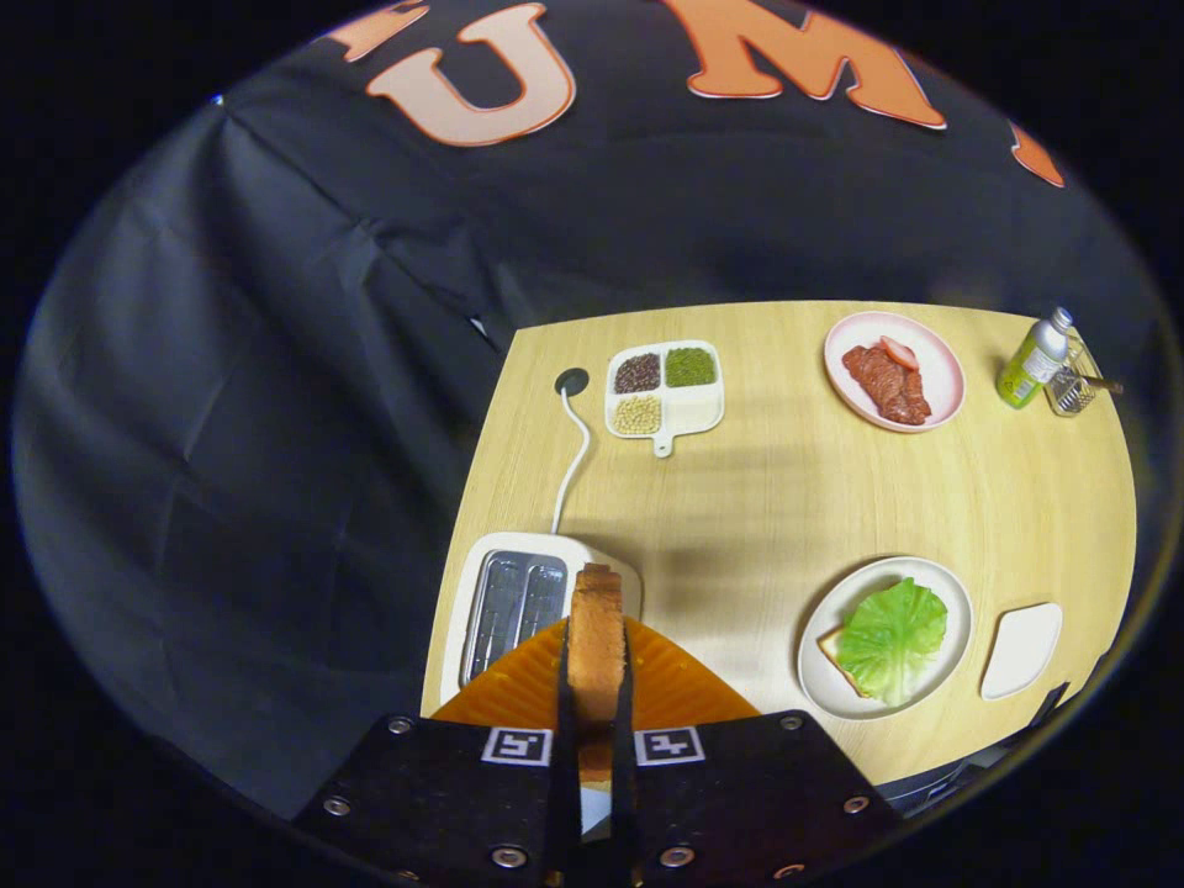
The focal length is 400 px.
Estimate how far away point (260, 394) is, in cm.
54.3
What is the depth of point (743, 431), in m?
0.47
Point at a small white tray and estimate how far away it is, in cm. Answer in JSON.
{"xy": [693, 402], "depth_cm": 49.3}
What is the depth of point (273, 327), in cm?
54.7
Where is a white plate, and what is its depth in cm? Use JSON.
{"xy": [825, 686], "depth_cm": 29.3}
